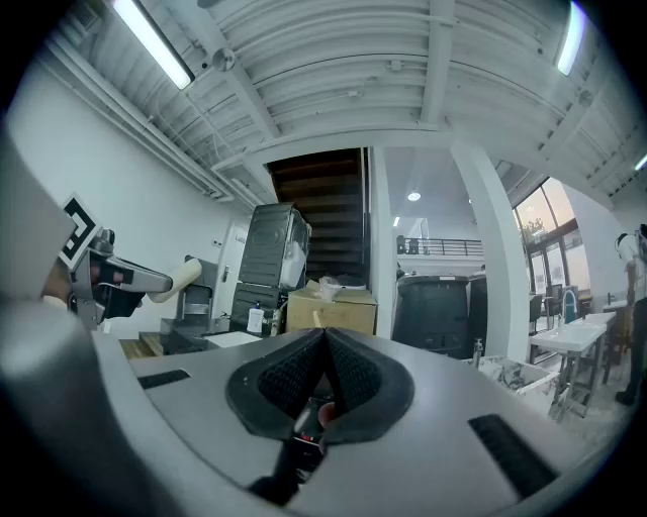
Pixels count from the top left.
[request] Point (420, 262) is how far from the camera? Round it.
[reply] Around 15 ft.
[request] Point (241, 242) is how far from the camera? Round it.
[reply] Around 10 ft.
[request] Point (339, 203) is how far from the camera? Round it.
[reply] Around 7 ft.
[request] Point (222, 212) is how far from the camera? Round it.
[reply] Around 9 ft.
[request] Point (402, 250) is how far from the camera? Round it.
[reply] Around 19 ft.
[request] Point (446, 219) is how far from the camera? Round it.
[reply] Around 15 ft.
[request] If you measured straight from point (420, 262) to point (402, 250) with a ruler, what would you get? Round it.
[reply] Around 4 ft.
[request] Point (207, 240) is how far from the camera? Round it.
[reply] Around 8 ft.
